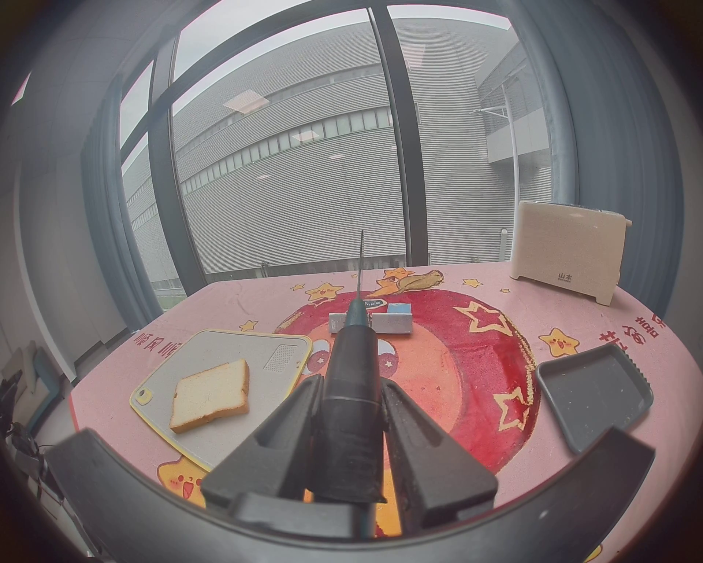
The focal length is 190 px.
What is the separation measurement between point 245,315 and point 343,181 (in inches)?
26.70

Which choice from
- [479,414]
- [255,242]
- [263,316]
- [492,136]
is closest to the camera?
[479,414]

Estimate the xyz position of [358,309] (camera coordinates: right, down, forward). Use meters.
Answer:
(0.004, 0.016, 0.106)

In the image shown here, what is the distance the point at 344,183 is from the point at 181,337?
78.2cm

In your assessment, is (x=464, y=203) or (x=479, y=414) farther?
(x=464, y=203)

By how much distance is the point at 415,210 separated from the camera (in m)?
0.633

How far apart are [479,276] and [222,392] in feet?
1.533

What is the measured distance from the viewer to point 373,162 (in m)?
0.712

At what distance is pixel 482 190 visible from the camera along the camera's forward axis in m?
0.626

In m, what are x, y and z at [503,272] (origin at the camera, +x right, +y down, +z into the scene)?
(0.333, -0.018, 0.346)

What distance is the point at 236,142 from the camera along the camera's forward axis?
746 mm

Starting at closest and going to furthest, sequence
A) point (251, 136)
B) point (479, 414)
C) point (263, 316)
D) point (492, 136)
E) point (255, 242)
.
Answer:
point (479, 414) → point (263, 316) → point (492, 136) → point (251, 136) → point (255, 242)

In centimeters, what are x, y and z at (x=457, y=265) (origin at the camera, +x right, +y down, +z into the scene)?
(25.5, -3.8, 41.9)

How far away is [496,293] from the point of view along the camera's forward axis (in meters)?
0.283

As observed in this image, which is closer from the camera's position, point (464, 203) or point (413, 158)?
point (413, 158)

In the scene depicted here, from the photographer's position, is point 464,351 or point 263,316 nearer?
point 464,351

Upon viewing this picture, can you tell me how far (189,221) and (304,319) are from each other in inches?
52.23

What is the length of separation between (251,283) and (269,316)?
8.49 inches

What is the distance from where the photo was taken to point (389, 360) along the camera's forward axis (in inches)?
8.00

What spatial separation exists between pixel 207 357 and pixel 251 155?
3.133ft

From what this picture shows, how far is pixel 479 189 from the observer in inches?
24.70

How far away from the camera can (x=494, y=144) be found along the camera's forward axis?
1.754 ft

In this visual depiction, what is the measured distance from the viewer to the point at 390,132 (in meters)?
0.642
